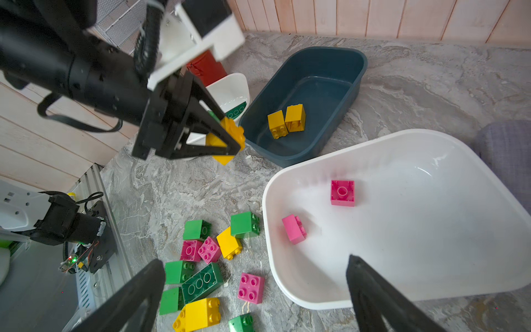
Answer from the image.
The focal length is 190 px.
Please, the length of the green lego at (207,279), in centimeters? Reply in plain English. The physical length of the green lego at (207,279) comes to roughly 7.1 cm.
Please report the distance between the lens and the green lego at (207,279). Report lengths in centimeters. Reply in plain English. The range from the camera to the green lego at (207,279) is 30.1 cm.
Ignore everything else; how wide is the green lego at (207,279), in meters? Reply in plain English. To fit around the green lego at (207,279), the fingers should spread 0.039 m.
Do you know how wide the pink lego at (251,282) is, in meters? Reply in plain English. The breadth of the pink lego at (251,282) is about 0.035 m.
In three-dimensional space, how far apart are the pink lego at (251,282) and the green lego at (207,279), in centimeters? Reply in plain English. In the real scene, the pink lego at (251,282) and the green lego at (207,279) are separated by 8.1 cm, point to point.
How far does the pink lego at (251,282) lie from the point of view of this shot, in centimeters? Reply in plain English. The distance between the lens and the pink lego at (251,282) is 26.8 cm.
